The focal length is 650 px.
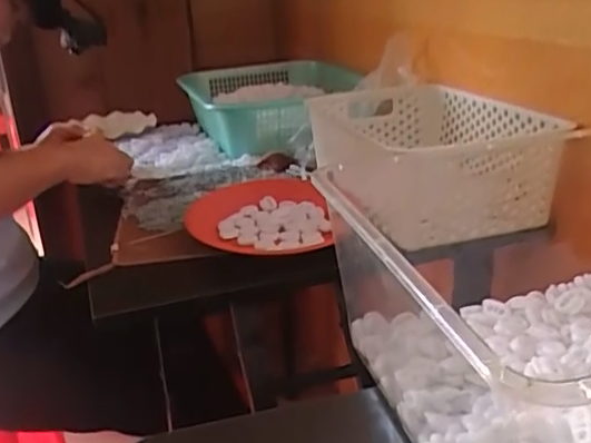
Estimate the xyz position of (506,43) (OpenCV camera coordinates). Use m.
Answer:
(0.296, -0.249, 0.926)

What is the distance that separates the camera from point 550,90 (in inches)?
39.33

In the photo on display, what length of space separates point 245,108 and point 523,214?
405 millimetres

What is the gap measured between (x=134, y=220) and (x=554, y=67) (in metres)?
0.66

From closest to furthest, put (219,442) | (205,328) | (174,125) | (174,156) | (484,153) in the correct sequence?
(219,442) < (484,153) < (174,156) < (174,125) < (205,328)

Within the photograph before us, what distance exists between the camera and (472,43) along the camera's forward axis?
2.989 ft

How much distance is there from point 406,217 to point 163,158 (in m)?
0.46

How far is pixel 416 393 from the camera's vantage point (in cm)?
42.8

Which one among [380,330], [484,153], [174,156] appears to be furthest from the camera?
[174,156]

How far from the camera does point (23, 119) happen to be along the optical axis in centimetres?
123.5

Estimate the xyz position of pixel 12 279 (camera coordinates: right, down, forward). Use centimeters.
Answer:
(-38.8, 8.0, 86.9)

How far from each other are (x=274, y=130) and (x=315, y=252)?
400 mm

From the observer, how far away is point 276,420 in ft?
1.44

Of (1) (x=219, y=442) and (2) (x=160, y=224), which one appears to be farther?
(2) (x=160, y=224)

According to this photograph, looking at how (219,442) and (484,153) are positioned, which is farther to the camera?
(484,153)

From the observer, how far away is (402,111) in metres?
0.95

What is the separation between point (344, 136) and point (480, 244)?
0.29m

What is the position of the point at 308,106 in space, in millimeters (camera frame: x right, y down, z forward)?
(18, -155, 874)

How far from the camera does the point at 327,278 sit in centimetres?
65.5

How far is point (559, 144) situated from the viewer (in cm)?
70.0

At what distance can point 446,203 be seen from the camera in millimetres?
669

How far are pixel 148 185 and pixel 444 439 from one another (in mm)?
604
